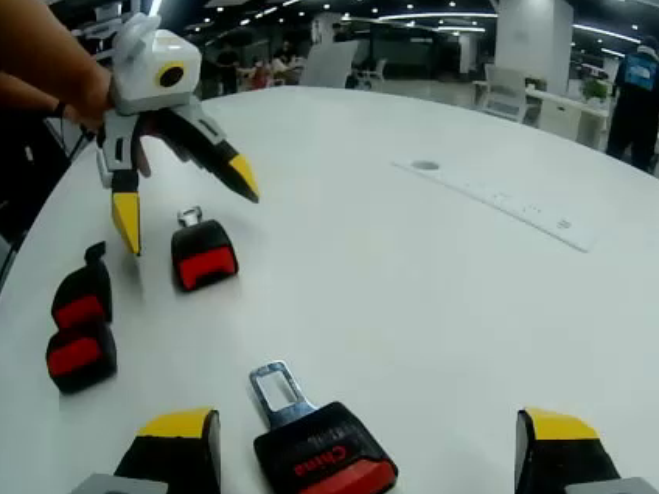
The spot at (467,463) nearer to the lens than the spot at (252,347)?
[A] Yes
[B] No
[A] Yes
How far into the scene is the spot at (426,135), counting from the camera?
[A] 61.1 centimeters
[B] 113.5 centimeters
[A] 61.1 centimeters
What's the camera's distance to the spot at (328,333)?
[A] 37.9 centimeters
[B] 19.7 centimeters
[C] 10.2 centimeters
[B] 19.7 centimeters
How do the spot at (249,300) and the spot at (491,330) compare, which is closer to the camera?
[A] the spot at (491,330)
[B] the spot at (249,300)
[A] the spot at (491,330)
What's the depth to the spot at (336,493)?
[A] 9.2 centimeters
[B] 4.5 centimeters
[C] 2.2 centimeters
[A] 9.2 centimeters
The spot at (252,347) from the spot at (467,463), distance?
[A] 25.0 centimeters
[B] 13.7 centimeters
[B] 13.7 centimeters
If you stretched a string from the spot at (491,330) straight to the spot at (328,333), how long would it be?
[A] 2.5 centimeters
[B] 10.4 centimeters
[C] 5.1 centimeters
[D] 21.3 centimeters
[B] 10.4 centimeters
